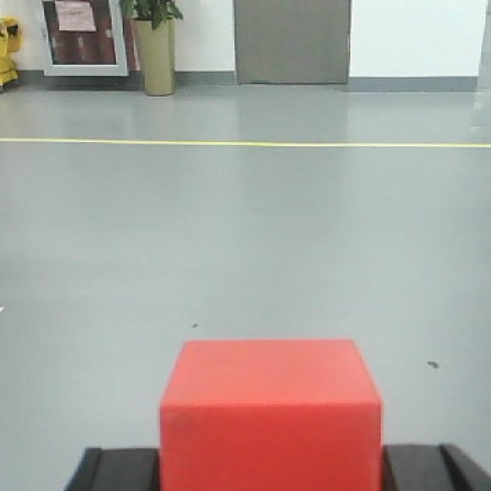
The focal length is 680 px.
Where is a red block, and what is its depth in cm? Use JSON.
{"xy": [271, 455], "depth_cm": 10.5}
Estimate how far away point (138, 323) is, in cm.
211.4
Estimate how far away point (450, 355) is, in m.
1.93
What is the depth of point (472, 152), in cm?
359.4
